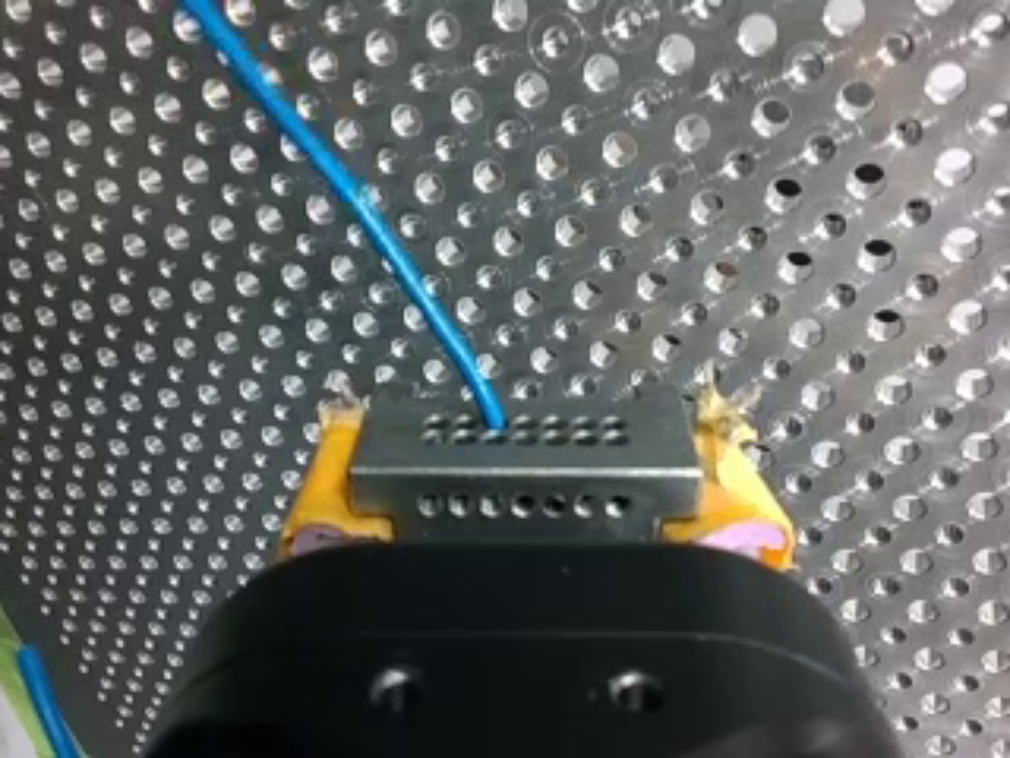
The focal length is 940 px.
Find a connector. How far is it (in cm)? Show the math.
Location: (519, 494)
Endpoints: (351, 480), (694, 462)
Apparent span = √((694 - 351)² + (480 - 462)²) = 343 px
Real span ≈ 4.3 cm
Depth = focal length · real span / apparent span = 940 · 4.3 / 343 = 11.8 cm
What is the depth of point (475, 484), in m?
0.117
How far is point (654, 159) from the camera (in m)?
0.251
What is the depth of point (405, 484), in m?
0.119
